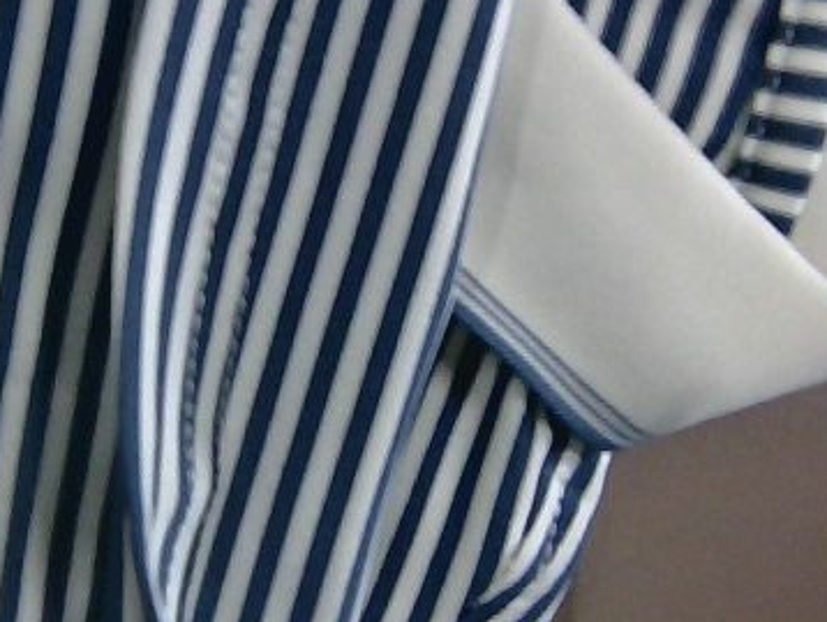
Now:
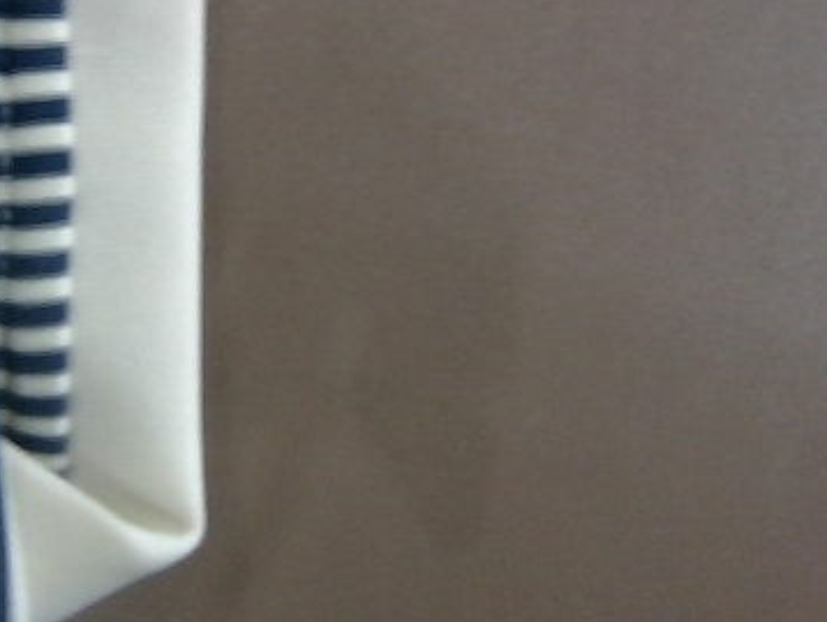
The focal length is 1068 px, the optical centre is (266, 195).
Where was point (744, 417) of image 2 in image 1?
out of view
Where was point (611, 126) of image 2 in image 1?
out of view
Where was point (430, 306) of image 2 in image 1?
out of view
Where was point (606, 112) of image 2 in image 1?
out of view
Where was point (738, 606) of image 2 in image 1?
out of view
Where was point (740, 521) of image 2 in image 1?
out of view
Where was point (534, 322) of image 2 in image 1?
out of view
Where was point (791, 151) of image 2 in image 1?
out of view
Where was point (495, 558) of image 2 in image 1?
out of view
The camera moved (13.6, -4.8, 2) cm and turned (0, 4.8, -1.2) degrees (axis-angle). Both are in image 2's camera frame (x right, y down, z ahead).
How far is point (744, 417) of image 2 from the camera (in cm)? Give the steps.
Same point in image 1: out of view, so can't triangulate
Depth: about 20.0 cm
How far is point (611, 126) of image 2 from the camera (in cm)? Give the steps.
Same point in image 1: out of view, so can't triangulate
Depth: about 18.1 cm
